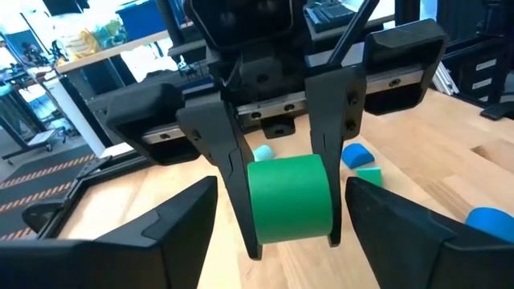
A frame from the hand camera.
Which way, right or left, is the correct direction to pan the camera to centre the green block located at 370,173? Right.
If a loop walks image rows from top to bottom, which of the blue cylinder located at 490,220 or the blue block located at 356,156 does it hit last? The blue cylinder.
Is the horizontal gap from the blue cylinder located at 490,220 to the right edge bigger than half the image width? No.
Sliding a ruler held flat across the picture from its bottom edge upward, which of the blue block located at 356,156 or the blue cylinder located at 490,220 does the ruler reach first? The blue cylinder.
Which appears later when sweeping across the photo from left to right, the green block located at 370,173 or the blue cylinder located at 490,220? The blue cylinder.
